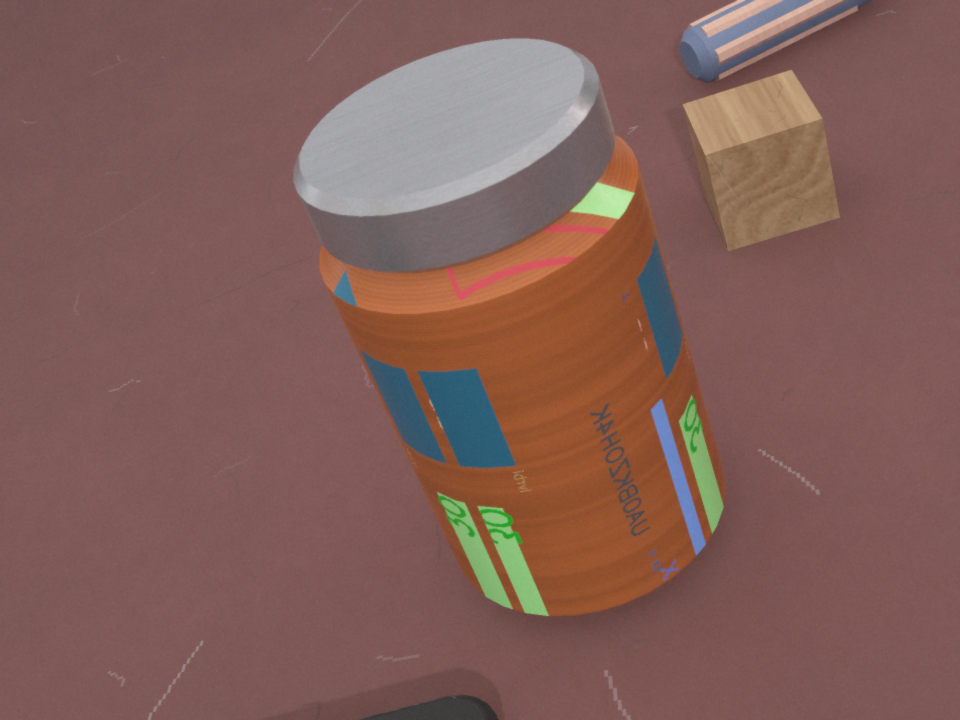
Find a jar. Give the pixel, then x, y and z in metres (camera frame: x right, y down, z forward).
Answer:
(518, 321), at (0.006, -0.006, 0.209)

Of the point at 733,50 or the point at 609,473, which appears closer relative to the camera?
the point at 609,473

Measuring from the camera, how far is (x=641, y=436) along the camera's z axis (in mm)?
232

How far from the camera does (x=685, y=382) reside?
0.790 feet

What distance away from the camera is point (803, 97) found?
331 mm

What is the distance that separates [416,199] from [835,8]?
0.264m

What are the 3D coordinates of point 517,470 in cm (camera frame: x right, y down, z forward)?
(0.7, 2.0, 22.8)

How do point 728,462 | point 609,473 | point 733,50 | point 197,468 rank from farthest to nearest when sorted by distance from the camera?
point 733,50 > point 197,468 > point 728,462 > point 609,473

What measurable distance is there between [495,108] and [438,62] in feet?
0.092

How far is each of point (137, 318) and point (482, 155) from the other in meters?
0.243

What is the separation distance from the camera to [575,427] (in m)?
0.224

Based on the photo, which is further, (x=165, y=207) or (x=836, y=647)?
(x=165, y=207)

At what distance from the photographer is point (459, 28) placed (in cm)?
52.2

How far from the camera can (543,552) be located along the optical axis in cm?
24.1

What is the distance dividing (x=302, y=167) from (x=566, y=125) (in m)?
0.047

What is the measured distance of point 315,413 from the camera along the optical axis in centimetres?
34.3

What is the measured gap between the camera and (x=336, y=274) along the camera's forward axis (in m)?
0.223

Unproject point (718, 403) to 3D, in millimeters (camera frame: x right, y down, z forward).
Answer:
(55, 10, 296)
